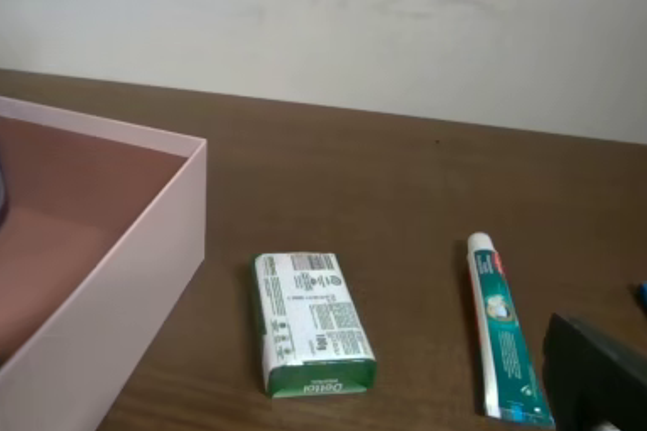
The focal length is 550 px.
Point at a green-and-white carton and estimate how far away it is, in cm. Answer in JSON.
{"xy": [316, 349], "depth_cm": 28.1}
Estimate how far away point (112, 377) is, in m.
0.268
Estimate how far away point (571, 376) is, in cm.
8.6
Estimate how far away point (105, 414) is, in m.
0.271
